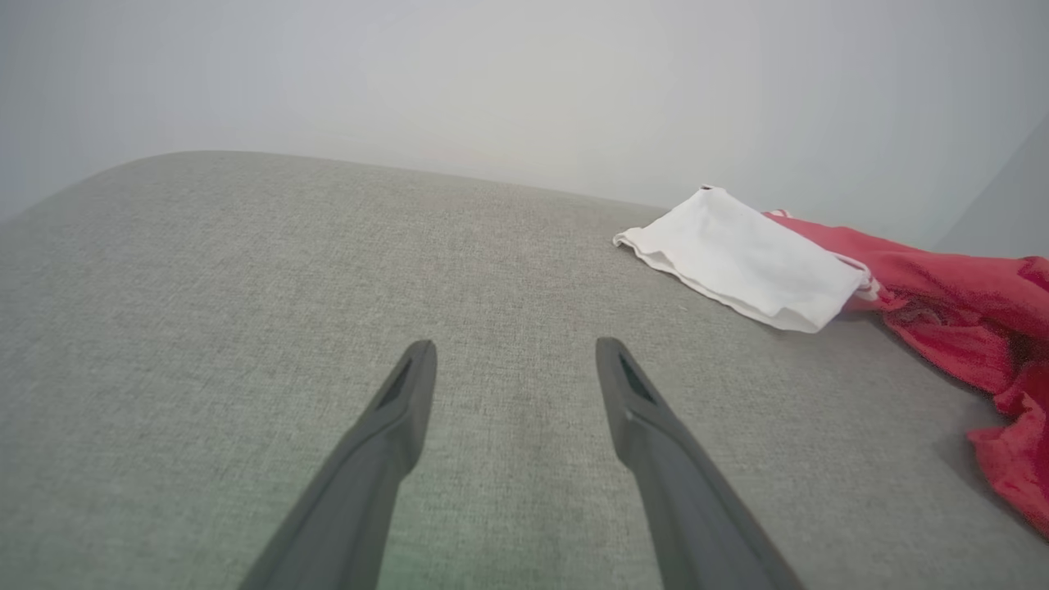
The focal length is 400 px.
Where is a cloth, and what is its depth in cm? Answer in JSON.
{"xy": [741, 259], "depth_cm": 23.7}
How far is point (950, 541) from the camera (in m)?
0.15
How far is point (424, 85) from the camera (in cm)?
47.7
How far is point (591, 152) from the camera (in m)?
0.52
